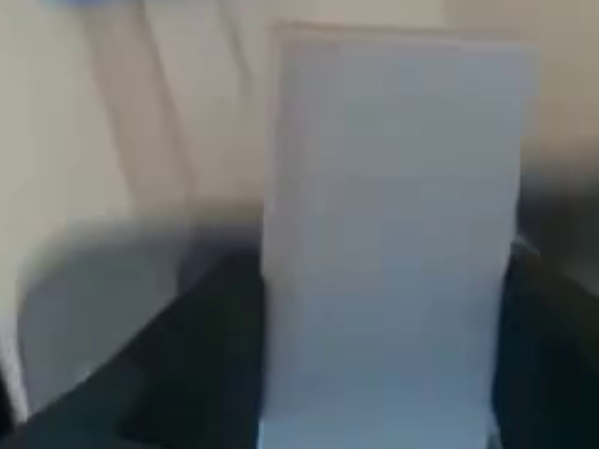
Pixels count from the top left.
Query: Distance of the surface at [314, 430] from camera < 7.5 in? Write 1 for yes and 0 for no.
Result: 1
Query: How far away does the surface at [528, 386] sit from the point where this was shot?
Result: approximately 8 cm
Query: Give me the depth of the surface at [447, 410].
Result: approximately 10 cm
